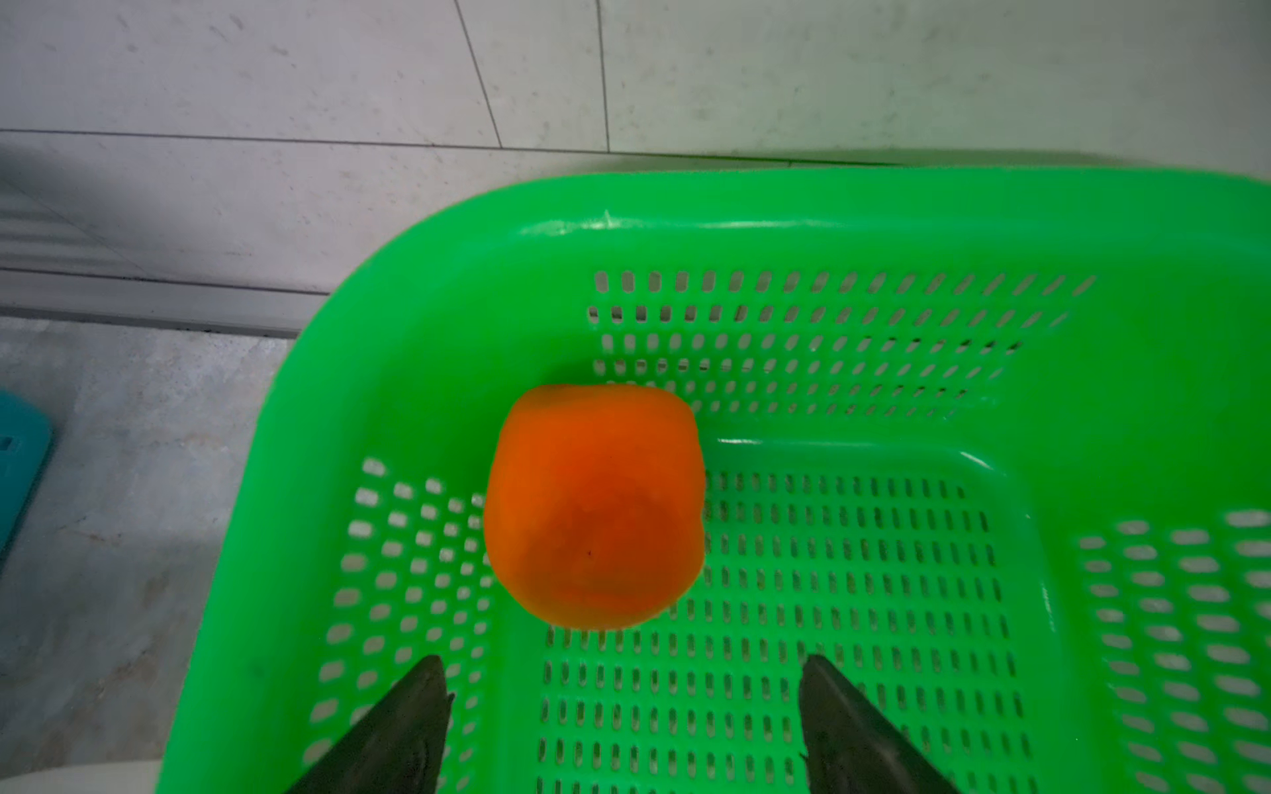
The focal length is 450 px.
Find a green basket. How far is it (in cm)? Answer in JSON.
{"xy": [964, 359], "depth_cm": 13.7}
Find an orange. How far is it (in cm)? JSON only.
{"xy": [598, 475], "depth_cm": 12.3}
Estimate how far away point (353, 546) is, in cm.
10.9
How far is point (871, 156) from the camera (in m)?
0.138
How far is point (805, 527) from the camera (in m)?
0.170
